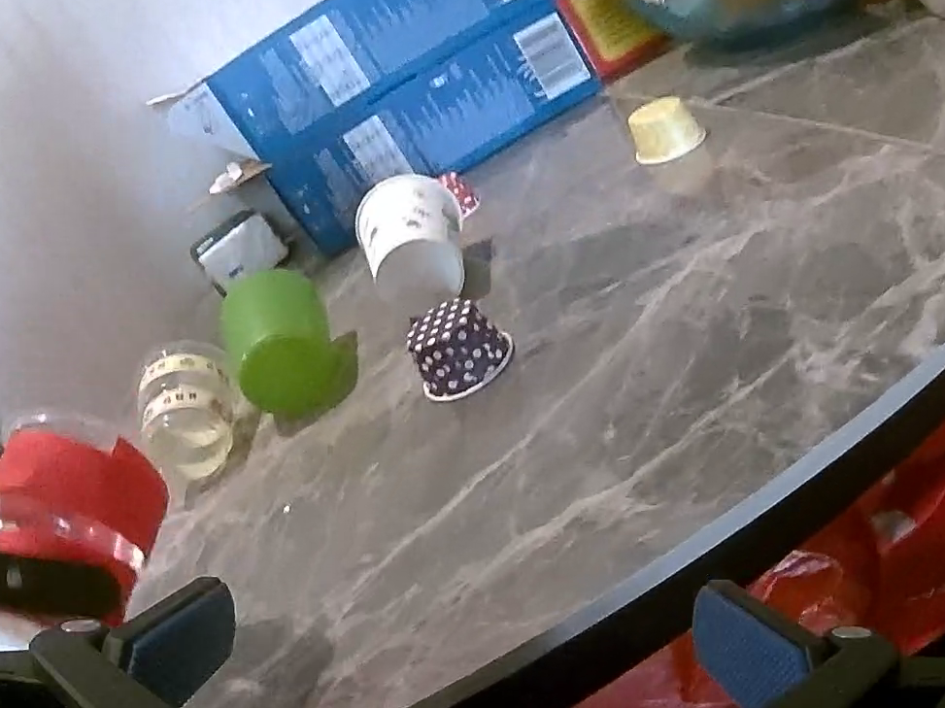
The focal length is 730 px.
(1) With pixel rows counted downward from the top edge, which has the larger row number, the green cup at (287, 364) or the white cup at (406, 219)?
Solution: the green cup
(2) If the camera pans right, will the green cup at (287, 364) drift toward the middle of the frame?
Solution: no
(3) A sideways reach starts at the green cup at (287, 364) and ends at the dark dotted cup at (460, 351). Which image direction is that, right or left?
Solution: right
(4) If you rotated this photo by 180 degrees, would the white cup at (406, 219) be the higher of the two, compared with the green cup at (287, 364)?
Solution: no
